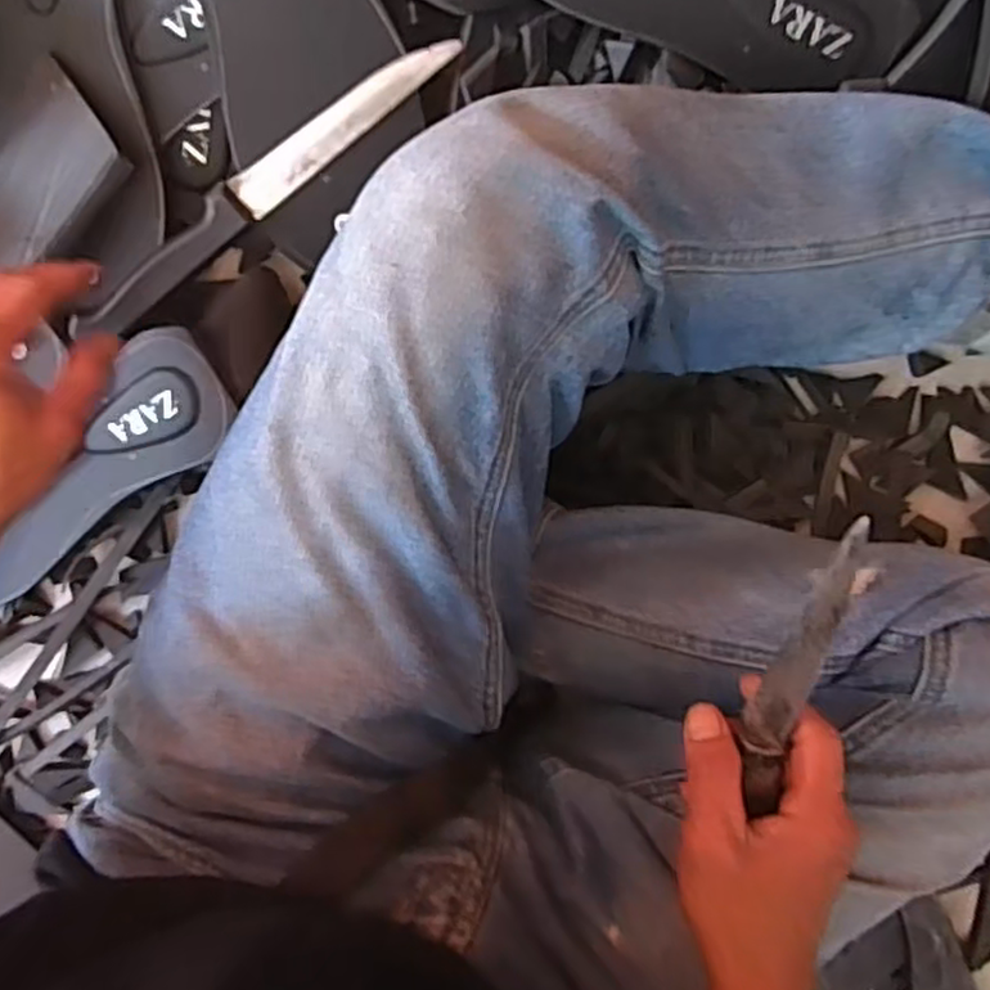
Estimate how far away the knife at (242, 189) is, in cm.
46.2
